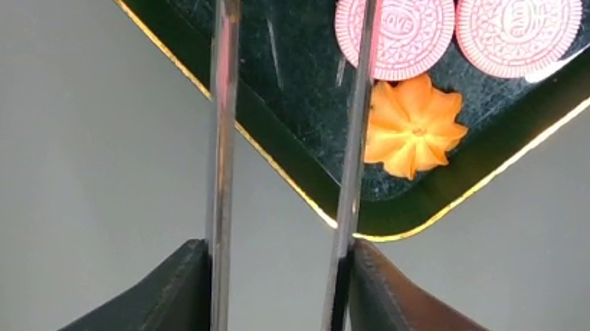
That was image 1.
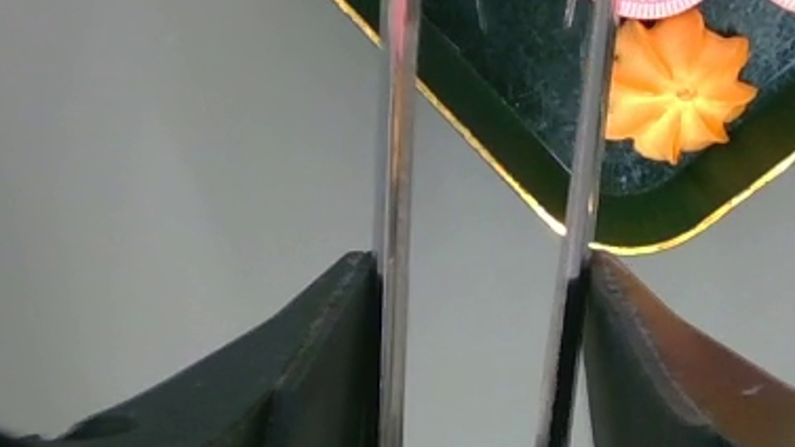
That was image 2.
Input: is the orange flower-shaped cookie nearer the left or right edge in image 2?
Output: Right
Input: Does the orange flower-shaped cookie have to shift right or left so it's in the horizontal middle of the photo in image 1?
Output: Left
